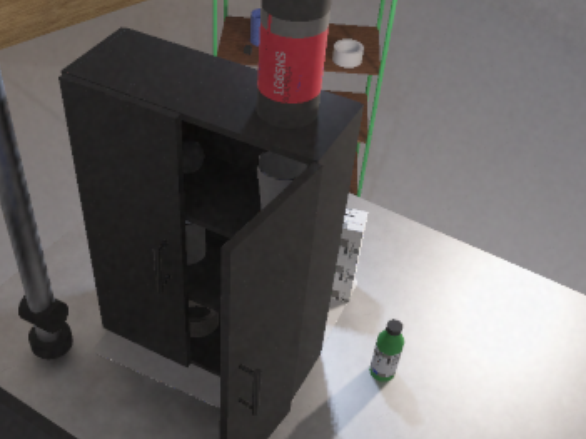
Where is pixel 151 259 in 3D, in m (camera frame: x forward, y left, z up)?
(1.267, 0.246, -0.069)

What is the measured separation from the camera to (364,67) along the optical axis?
2566mm

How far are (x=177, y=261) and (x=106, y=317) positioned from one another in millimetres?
312

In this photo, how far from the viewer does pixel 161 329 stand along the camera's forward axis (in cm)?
138.6

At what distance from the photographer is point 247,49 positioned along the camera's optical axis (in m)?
2.568

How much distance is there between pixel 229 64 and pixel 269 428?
24.72 inches

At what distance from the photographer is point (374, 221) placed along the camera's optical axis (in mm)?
1798

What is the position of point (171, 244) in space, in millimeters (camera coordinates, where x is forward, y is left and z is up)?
(1216, 202, -42)

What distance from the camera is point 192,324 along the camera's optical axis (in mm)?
1448

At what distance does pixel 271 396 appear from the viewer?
1.228 meters

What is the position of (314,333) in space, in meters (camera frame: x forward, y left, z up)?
(1.356, -0.039, -0.209)

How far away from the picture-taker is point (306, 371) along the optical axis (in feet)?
4.637

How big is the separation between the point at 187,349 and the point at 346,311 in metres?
0.367

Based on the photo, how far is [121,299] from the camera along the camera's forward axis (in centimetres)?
138.8

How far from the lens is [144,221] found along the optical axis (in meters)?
1.212

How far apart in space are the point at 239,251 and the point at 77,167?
459 millimetres
